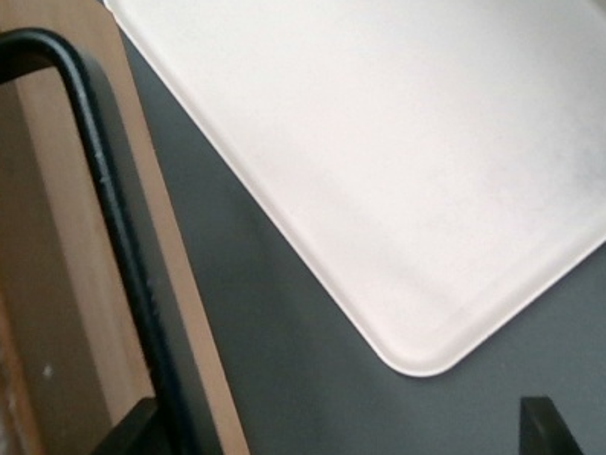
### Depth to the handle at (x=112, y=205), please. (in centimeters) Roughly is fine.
15 cm.

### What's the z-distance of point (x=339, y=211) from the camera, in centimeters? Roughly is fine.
41 cm.

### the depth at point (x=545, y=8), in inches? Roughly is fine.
15 in.

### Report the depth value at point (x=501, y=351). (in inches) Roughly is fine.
15 in.

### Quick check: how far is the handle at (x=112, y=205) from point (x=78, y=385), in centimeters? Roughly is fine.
5 cm.

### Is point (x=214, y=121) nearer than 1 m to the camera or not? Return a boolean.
True

